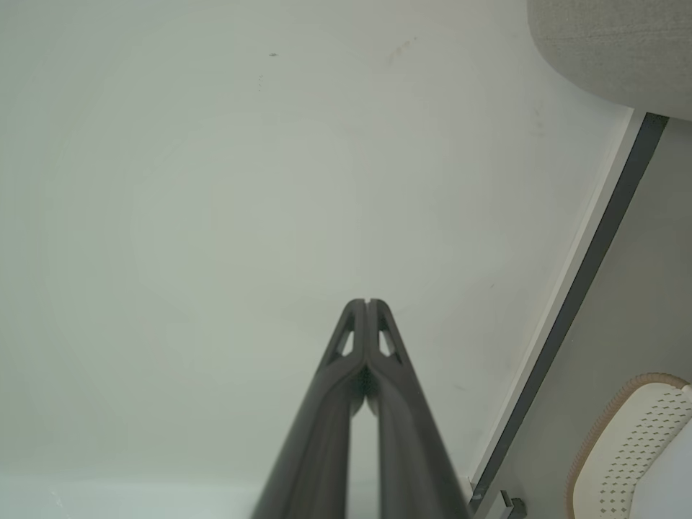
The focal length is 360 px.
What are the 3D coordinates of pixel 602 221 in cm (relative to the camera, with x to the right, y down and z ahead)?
(43.4, -6.6, 56.2)

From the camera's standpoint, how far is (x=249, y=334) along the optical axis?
0.686 metres

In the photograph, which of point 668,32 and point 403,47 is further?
point 403,47

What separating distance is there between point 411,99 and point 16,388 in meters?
0.987

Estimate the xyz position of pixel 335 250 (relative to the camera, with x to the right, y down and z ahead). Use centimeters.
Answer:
(-1.9, -1.5, 60.5)

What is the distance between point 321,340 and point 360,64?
473 millimetres

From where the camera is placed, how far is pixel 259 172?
550 millimetres

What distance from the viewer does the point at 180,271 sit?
628mm

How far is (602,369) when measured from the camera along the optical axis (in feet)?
1.925

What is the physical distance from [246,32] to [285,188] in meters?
0.203

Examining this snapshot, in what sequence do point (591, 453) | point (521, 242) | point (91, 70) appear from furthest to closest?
point (521, 242) → point (91, 70) → point (591, 453)

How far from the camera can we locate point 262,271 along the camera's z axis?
0.625m

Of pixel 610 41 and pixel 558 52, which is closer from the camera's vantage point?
pixel 610 41

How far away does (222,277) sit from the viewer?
0.632 meters

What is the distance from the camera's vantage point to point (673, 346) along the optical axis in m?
0.457

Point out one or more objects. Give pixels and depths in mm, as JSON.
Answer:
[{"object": "basket", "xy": [639, 411], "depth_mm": 371}]

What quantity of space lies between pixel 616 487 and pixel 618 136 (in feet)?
1.705

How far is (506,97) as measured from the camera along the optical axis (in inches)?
19.56
